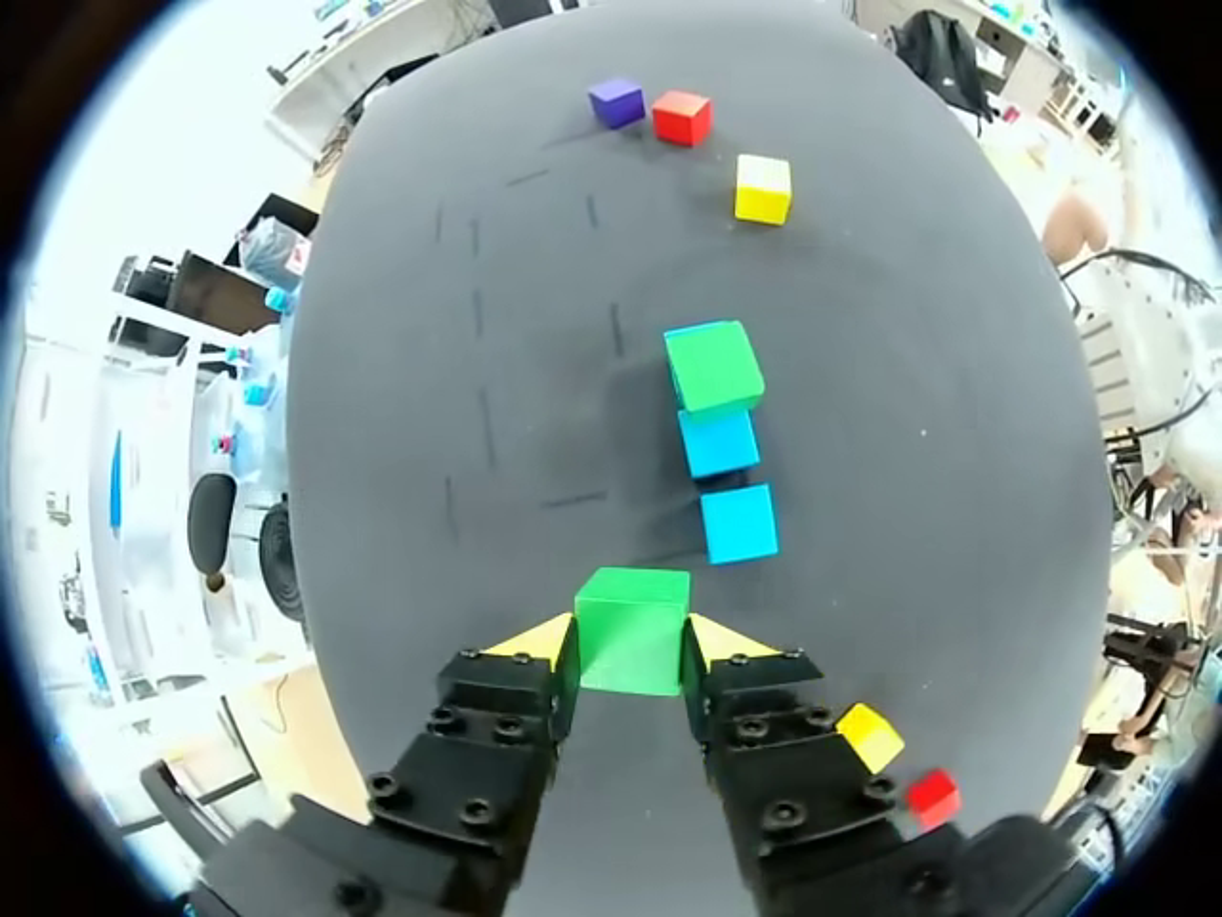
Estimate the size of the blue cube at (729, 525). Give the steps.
Real span ≈ 3.1 cm
Endpoints: (704, 530), (774, 518)
Span in pixels = √((774 − 704)² + (530 − 518)²) = 71 px
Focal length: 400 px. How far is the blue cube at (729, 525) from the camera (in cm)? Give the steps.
Distance from the camera = focal length × real span / span in pixels = 400 × 3.1 / 71 = 17.5 cm
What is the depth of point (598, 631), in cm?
10.5
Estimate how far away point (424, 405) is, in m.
0.23
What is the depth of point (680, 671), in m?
0.10
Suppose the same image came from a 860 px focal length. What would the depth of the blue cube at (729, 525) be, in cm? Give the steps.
Distance from the camera = focal length × real span / span in pixels = 860 × 3.1 / 71 = 37.5 cm
